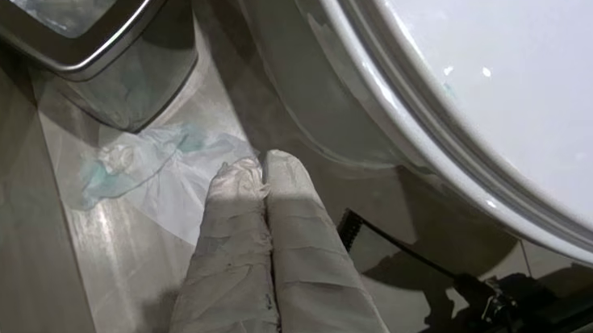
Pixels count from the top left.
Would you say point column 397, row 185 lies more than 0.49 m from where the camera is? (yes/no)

yes

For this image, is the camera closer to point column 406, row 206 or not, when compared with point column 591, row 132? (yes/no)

no

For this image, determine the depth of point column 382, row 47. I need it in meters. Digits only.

0.340

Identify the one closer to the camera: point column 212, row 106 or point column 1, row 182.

point column 1, row 182

